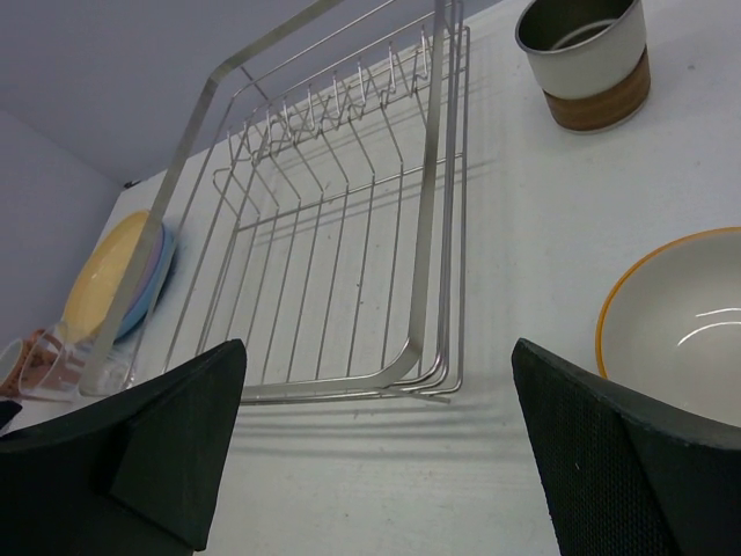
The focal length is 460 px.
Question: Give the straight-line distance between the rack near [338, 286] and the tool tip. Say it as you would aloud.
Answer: Two hundred sixty-six millimetres.

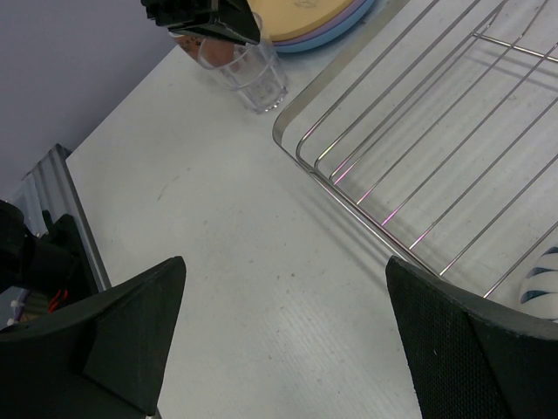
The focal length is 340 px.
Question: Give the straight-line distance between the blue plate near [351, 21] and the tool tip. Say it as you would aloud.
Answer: Three hundred sixty-four millimetres.

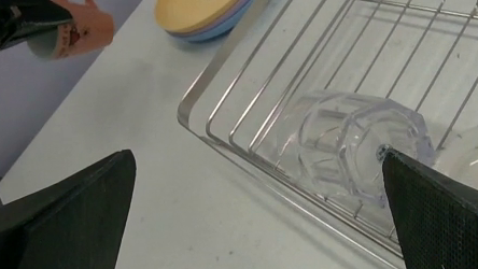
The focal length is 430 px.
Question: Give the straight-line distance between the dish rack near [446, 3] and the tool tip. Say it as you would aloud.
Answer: Three hundred thirty-one millimetres.

